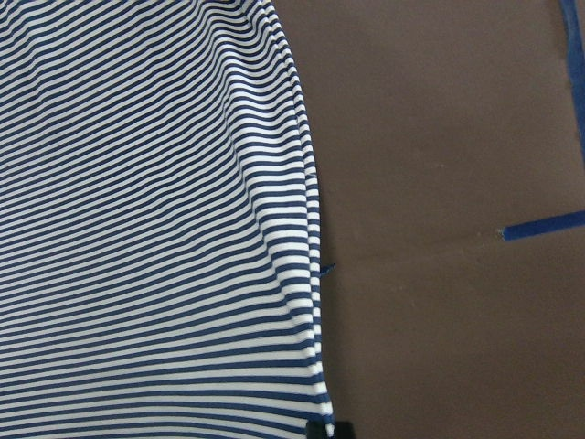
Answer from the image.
Operator: Determine whether the surface at (394,292) or the surface at (312,249) is closer to the camera.
Robot: surface at (312,249)
Operator: camera to the surface at (384,222) distance pls
I need it in centimetres.
Robot: 29.5
Operator: Is the surface at (34,65) nearer the camera than the surface at (533,117) is?
Robot: Nope.
Operator: Depth to the surface at (536,239), please. I need it in centimetres.
Robot: 27.5
Operator: How far back from the lens is the surface at (300,426), in centimetres?
Robot: 19.8
Operator: How far off is the surface at (300,426) from the surface at (312,249), in centimetres?
Robot: 8.6
